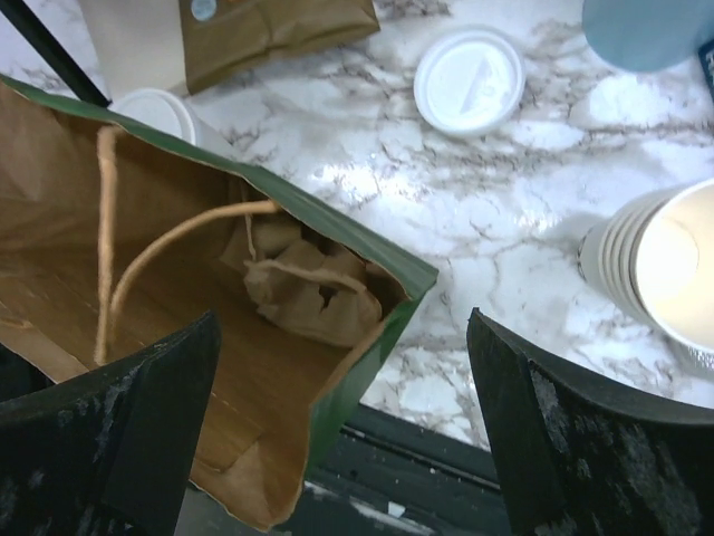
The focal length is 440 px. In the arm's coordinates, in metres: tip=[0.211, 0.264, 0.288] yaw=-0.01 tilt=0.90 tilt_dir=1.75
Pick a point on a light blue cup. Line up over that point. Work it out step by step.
Light blue cup: at (640, 36)
Going straight down, the gripper lands at: (421, 293)
Offset right in the image: about 0.172 m
Offset up in the image: about 0.197 m
Image right, in the arm's axes = (cos(yaw), sin(yaw)) = (cos(-0.01), sin(-0.01)) = (1.000, -0.010)
Image up, in the arm's axes = (-sin(yaw), cos(yaw)) = (0.010, 1.000)
Move = offset right * image right + offset up * image up = 0.172 * (1.000, -0.010) + 0.197 * (0.010, 1.000) = (0.174, 0.195) m
New position = tip + move = (0.211, 0.264) + (0.174, 0.195) = (0.385, 0.459) m
Distance to move = sqrt(0.174^2 + 0.195^2) = 0.261 m
Lined up before the move (within 0.02 m)? 0.261 >= 0.02, so no
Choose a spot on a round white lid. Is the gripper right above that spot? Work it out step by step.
Round white lid: at (470, 80)
Going straight down, the gripper lands at: (421, 293)
Offset right in the image: about 0.047 m
Offset up in the image: about 0.187 m
Image right, in the arm's axes = (cos(yaw), sin(yaw)) = (cos(-0.01), sin(-0.01)) = (1.000, -0.010)
Image up, in the arm's axes = (-sin(yaw), cos(yaw)) = (0.010, 1.000)
Move = offset right * image right + offset up * image up = 0.047 * (1.000, -0.010) + 0.187 * (0.010, 1.000) = (0.049, 0.187) m
New position = tip + move = (0.211, 0.264) + (0.049, 0.187) = (0.260, 0.451) m
Distance to move = sqrt(0.049^2 + 0.187^2) = 0.193 m
Lined up (within 0.02 m)? 0.193 >= 0.02, so no
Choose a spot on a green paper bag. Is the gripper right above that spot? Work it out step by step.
Green paper bag: at (288, 384)
Going straight down, the gripper lands at: (421, 293)
Offset right in the image: about -0.071 m
Offset up in the image: about -0.053 m
Image right, in the arm's axes = (cos(yaw), sin(yaw)) = (cos(-0.01), sin(-0.01)) = (1.000, -0.010)
Image up, in the arm's axes = (-sin(yaw), cos(yaw)) = (0.010, 1.000)
Move = offset right * image right + offset up * image up = -0.071 * (1.000, -0.010) + (-0.053) * (0.010, 1.000) = (-0.072, -0.052) m
New position = tip + move = (0.211, 0.264) + (-0.072, -0.052) = (0.139, 0.212) m
Distance to move = sqrt((-0.072)^2 + (-0.052)^2) = 0.089 m
Lined up (within 0.02 m)? 0.089 >= 0.02, so no
